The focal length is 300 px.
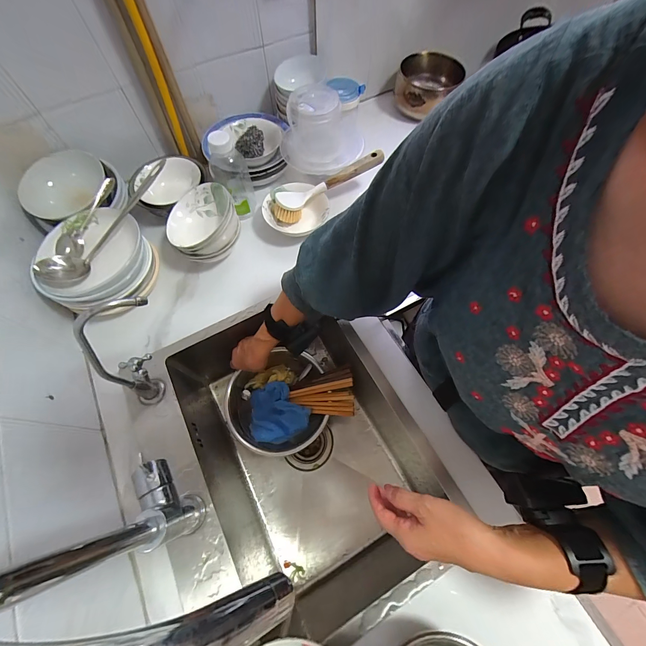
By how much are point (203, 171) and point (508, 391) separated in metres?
0.760

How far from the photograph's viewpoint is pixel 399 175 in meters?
0.263

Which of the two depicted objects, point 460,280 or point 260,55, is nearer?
point 460,280

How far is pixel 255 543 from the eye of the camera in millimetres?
534

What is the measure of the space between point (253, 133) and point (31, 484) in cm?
72.4

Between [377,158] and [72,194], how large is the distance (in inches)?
24.88

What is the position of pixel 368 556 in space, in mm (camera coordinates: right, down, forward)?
(82, 422, 540)

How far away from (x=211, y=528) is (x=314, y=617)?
198 millimetres

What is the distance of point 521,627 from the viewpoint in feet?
1.333

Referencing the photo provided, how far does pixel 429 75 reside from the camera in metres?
0.810

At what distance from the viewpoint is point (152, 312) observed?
0.572 metres

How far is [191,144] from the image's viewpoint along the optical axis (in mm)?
768

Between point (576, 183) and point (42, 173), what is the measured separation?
0.847 metres

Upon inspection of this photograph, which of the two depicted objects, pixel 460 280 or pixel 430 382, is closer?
pixel 460 280

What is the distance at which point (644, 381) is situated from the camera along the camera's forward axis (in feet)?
0.595

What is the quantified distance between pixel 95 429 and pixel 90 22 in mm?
698

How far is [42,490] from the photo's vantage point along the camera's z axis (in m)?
0.344

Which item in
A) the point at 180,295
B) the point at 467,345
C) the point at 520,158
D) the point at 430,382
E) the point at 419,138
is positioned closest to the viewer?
the point at 520,158

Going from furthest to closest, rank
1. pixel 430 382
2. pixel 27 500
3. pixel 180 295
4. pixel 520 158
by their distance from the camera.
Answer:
pixel 180 295
pixel 430 382
pixel 27 500
pixel 520 158

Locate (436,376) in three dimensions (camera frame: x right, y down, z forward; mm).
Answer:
(169, 79, 444)

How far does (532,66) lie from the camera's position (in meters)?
0.176

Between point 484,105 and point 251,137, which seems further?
point 251,137

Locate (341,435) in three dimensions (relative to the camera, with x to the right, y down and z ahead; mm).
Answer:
(41, 252, 670)
